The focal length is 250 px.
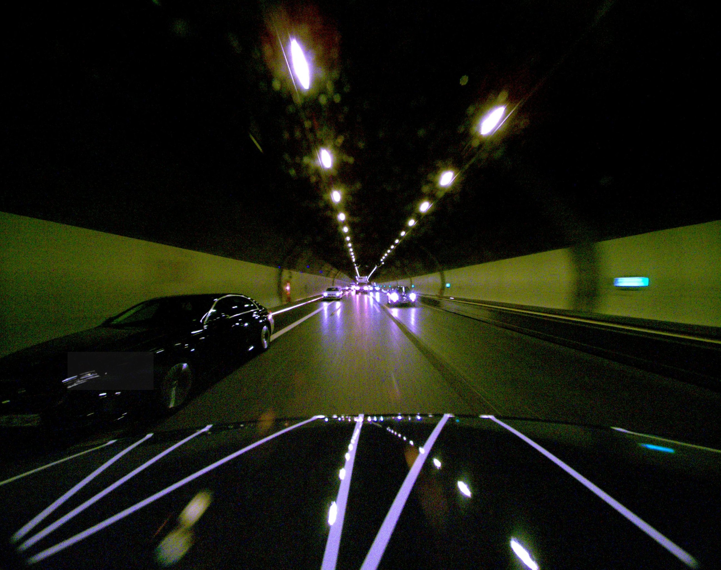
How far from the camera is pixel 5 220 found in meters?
4.71

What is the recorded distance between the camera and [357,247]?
139 ft

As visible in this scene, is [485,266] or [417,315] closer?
[417,315]

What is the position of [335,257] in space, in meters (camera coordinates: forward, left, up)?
(41.15, 4.22, 4.93)

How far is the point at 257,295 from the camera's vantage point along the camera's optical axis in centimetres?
1635

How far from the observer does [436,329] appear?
8.81 metres

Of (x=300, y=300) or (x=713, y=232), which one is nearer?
(x=713, y=232)

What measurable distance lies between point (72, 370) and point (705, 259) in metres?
14.0

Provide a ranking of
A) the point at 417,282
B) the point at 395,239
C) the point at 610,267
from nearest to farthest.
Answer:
the point at 610,267 < the point at 395,239 < the point at 417,282

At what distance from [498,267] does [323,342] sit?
1575 centimetres

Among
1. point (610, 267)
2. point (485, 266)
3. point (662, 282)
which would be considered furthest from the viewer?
point (485, 266)

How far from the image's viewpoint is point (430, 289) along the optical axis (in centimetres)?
3739

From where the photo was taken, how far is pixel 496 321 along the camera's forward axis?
876cm

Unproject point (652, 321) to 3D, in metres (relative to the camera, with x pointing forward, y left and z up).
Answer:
(8.52, -9.78, -1.12)

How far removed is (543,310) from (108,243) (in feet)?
54.6

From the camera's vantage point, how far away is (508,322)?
7.92 m

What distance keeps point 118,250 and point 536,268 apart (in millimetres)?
18306

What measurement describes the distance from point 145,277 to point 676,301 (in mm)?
16828

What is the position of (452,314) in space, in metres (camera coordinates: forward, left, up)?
(12.81, -4.56, -1.33)

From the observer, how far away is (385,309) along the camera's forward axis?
1593cm

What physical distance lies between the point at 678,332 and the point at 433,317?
7252 millimetres

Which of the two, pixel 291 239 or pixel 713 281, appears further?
pixel 291 239

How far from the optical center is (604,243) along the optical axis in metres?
10.2
